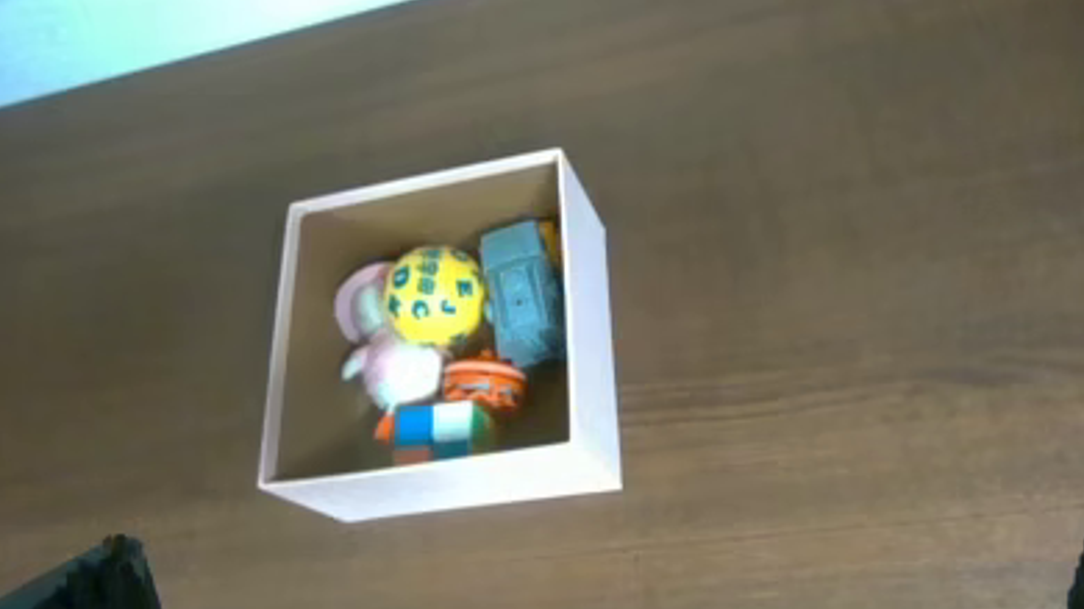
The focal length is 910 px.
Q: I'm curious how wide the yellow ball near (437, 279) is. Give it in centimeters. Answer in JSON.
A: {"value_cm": 5.7}
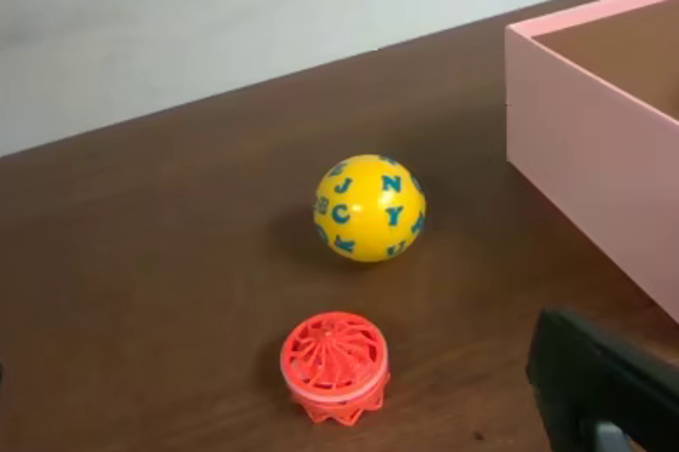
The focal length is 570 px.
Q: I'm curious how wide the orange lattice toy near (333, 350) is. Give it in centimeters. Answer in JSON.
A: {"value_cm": 5.1}
